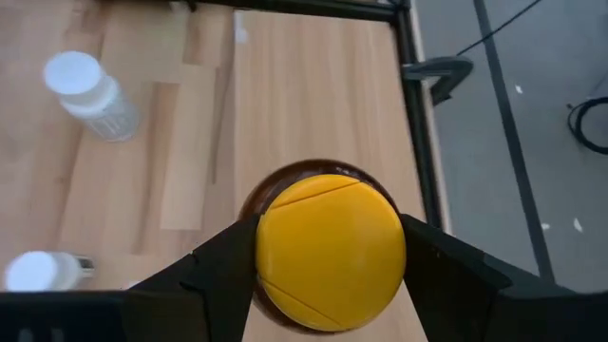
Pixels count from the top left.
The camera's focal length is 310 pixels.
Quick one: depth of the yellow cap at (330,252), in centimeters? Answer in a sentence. In camera coordinates, the yellow cap at (330,252) has a depth of 9.1 centimeters.
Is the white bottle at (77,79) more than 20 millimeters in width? yes
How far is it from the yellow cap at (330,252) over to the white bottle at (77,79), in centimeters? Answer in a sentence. The straight-line distance between the yellow cap at (330,252) and the white bottle at (77,79) is 28.0 centimeters.
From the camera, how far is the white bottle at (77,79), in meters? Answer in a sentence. The white bottle at (77,79) has a depth from the camera of 0.259 meters.
